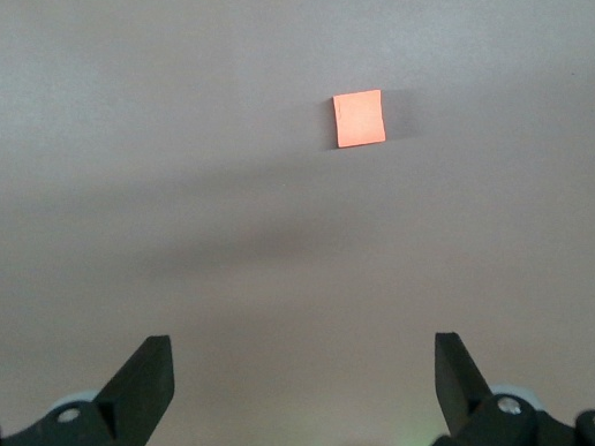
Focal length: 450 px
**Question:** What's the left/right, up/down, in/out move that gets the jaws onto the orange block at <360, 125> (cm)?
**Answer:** Right: 4.8 cm, up: 8.0 cm and forward: 41.0 cm

